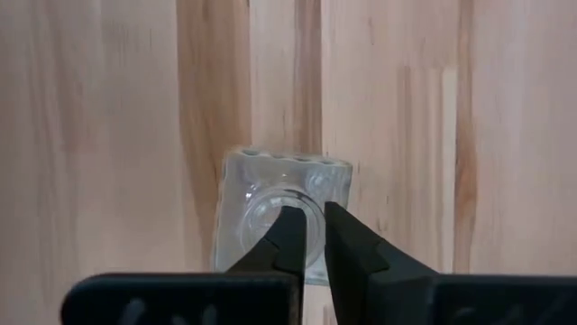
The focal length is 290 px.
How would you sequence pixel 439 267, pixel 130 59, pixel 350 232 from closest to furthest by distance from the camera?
pixel 350 232, pixel 130 59, pixel 439 267

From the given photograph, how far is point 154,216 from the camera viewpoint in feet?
0.545

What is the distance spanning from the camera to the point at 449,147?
0.564 ft

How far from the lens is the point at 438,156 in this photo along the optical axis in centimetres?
17.2

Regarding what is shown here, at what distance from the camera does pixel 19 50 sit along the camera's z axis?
151mm

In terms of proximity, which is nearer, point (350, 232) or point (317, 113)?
point (350, 232)

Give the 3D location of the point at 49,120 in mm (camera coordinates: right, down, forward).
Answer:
(-130, -24, 156)

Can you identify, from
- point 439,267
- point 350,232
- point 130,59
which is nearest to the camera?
point 350,232

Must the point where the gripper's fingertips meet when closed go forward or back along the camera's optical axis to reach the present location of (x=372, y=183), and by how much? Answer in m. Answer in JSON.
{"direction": "forward", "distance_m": 0.062}

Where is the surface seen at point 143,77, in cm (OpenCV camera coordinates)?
(-7.9, -4.7, 15.6)

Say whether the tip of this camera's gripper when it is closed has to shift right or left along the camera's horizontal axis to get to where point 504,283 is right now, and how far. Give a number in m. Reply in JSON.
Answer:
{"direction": "right", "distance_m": 0.016}

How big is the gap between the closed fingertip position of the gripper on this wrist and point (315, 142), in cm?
6.6

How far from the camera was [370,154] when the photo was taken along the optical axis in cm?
16.9

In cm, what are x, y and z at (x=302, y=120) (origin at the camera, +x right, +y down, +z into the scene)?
(0.7, -2.5, 16.5)

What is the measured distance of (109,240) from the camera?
0.545 feet

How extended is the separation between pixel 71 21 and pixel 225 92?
87mm

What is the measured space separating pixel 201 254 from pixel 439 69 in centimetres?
17.4

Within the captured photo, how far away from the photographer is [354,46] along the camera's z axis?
161 millimetres

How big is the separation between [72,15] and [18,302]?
0.537 ft

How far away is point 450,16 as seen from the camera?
6.38 inches

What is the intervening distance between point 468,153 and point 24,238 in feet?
0.855

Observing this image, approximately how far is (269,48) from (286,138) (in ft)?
0.163

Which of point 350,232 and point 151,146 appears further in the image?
point 151,146

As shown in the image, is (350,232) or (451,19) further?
(451,19)

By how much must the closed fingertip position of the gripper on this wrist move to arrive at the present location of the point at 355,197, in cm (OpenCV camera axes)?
(2.8, 0.0, 6.3)

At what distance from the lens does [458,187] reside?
0.175 metres

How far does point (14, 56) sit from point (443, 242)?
0.857ft
